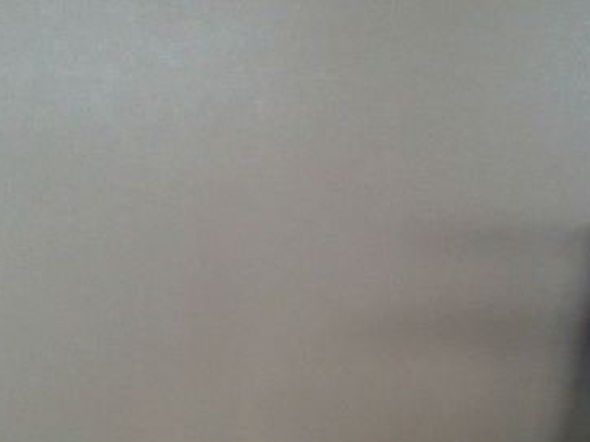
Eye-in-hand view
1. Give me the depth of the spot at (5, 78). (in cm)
63.7 centimetres
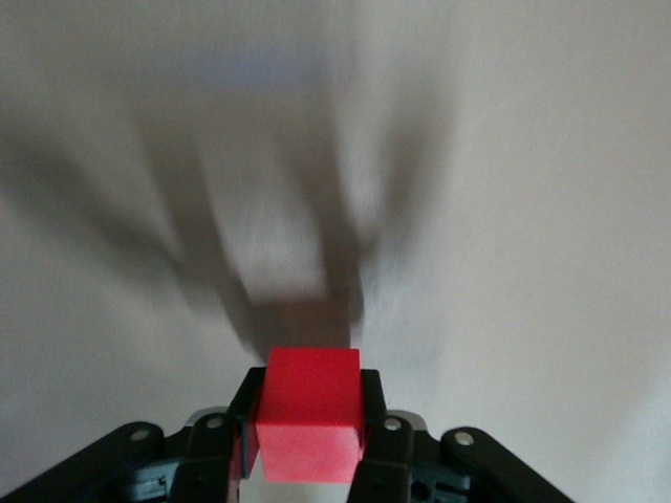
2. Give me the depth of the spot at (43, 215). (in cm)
13.2 centimetres
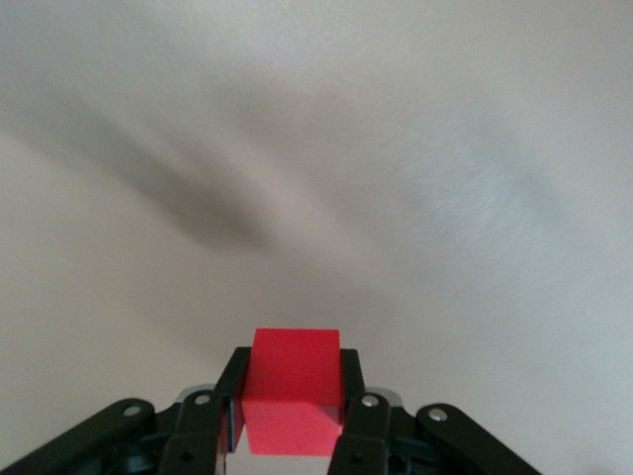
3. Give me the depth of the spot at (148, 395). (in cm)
28.9 centimetres
